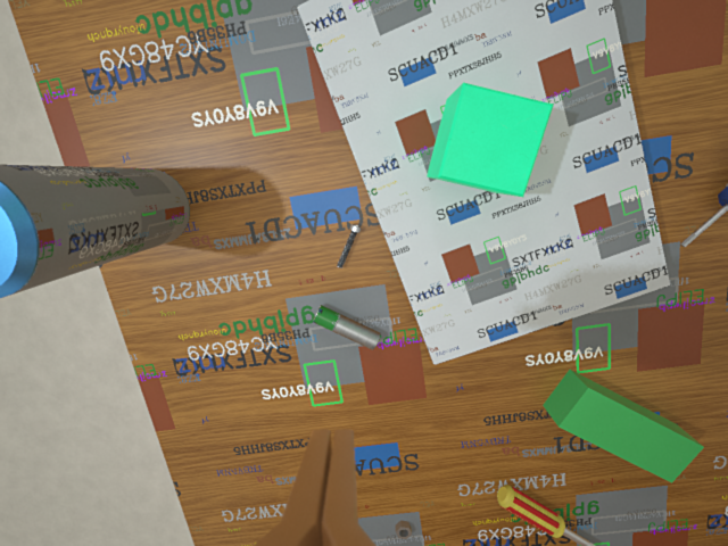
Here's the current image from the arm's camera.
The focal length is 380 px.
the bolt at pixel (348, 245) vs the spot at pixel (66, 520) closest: The bolt at pixel (348, 245)
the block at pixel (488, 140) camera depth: 18.2 centimetres
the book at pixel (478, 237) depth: 23.9 centimetres
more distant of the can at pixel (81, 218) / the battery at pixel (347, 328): The battery
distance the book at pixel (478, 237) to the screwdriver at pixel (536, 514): 24.3 centimetres
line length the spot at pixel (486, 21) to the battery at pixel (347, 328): 20.8 centimetres
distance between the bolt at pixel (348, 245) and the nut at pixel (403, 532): 26.5 centimetres
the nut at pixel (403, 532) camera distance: 33.7 centimetres
